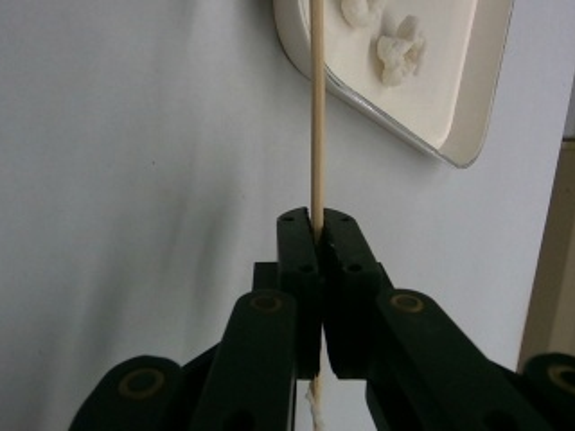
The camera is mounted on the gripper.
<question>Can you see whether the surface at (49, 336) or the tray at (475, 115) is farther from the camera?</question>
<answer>The tray at (475, 115)</answer>
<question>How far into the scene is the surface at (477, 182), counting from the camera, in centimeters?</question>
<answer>About 25.7 cm</answer>
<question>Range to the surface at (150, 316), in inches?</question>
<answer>About 4.3 in</answer>
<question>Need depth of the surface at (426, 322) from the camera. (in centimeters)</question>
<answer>About 6.3 cm</answer>
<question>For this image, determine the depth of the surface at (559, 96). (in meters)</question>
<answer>About 0.365 m</answer>
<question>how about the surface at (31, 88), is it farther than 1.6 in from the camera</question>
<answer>Yep</answer>
